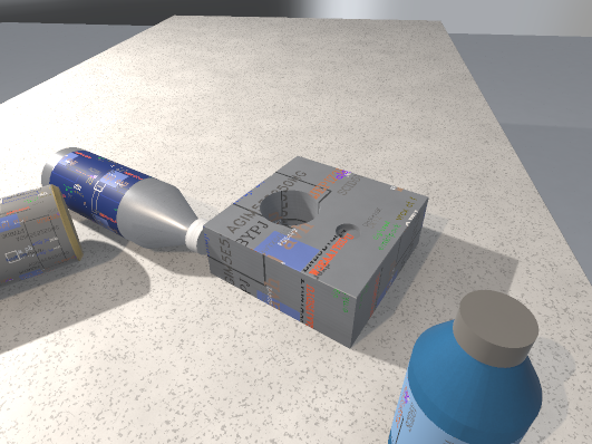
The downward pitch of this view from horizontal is 38°.
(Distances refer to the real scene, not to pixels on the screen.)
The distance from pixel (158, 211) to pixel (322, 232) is 0.145 metres.
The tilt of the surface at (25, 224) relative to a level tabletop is 44°.
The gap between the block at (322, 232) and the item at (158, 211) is 0.004 metres.
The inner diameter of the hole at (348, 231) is 0.021 metres.
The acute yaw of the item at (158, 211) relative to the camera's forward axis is 58°.
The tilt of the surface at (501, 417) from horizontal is 59°.
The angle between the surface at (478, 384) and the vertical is 31°.
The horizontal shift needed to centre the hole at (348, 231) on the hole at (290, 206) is 0.058 metres.
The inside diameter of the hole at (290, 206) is 0.053 metres.
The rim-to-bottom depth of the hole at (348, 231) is 0.005 metres.
